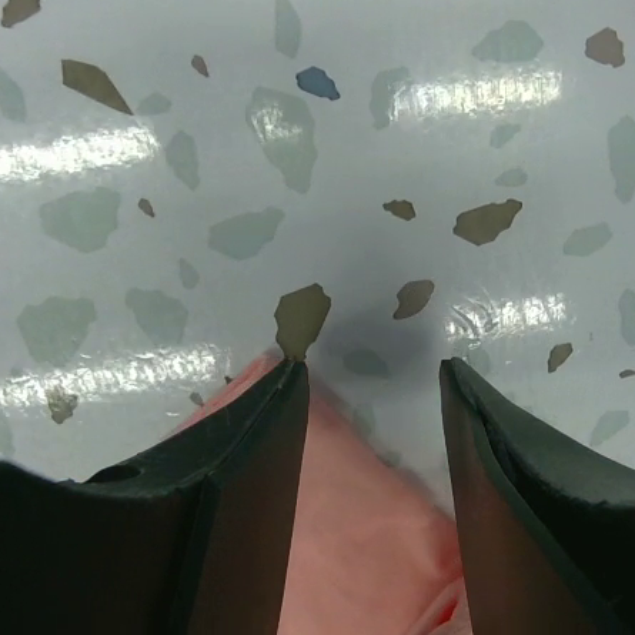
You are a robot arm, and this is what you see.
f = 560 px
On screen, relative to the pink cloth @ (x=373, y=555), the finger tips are higher.
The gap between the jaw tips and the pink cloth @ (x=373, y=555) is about 7.6 centimetres.
